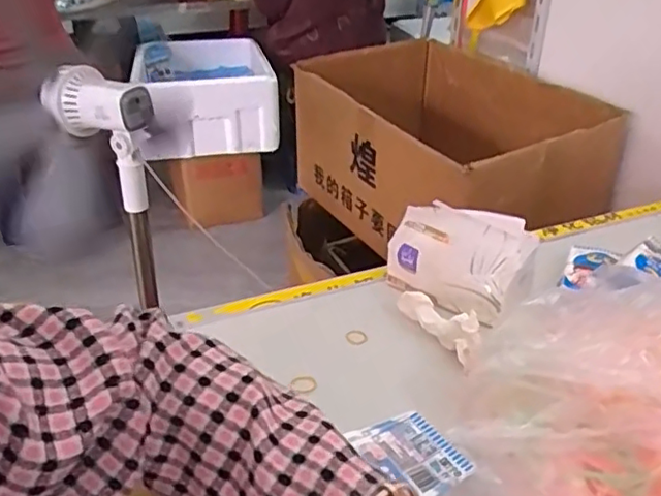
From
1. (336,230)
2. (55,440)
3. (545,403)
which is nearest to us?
(55,440)

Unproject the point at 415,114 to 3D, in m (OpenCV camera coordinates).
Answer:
(0.185, -0.291, 1.366)

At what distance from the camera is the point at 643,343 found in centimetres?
38.5

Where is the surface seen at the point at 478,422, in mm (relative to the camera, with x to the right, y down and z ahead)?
(109, 128, 463)

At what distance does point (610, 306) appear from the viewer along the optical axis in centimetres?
43.9

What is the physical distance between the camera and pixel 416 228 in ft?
2.045

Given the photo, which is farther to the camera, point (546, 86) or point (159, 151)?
point (159, 151)

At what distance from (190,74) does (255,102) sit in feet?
0.991

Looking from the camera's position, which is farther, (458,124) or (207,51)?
(207,51)

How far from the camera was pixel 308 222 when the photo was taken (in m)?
1.274

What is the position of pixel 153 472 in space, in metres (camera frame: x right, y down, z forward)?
(-0.093, 0.119, 0.331)

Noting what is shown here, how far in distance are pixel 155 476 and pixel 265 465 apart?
0.071 metres

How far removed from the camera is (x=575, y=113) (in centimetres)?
108.0

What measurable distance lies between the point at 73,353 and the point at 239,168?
1612mm

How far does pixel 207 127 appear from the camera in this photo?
66.67 inches

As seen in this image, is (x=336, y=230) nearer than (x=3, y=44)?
Yes

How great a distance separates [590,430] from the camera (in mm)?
416

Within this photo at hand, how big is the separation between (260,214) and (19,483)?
1.887 m

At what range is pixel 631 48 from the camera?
1.212m

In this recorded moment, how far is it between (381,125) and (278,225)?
3.234 ft

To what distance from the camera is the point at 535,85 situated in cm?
111.2

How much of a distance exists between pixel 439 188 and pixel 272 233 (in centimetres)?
106.7

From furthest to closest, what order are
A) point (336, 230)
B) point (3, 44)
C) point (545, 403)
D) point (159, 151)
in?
1. point (159, 151)
2. point (3, 44)
3. point (336, 230)
4. point (545, 403)
